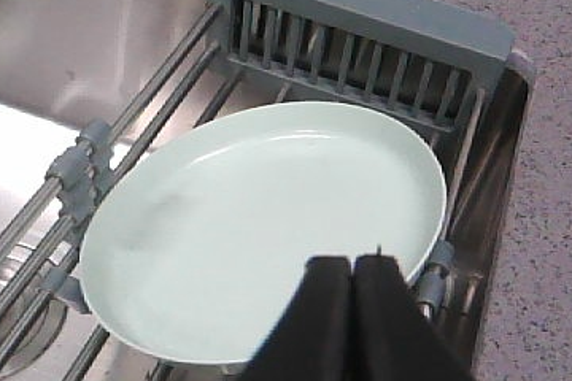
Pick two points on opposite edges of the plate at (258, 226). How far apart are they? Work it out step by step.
Actual size ≈ 18.3 cm
Endpoints: (91, 309), (425, 144)
Apparent size = √((425 − 91)² + (309 − 144)²) = 373 px
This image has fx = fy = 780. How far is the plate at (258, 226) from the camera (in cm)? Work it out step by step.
Distance from the camera = focal length × actual size / apparent size = 780 × 18.3 / 373 = 38.3 cm
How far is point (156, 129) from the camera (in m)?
0.45
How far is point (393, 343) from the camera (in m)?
0.09
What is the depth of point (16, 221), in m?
0.35
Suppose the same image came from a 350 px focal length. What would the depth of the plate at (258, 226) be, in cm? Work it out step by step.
Distance from the camera = focal length × actual size / apparent size = 350 × 18.3 / 373 = 17.2 cm
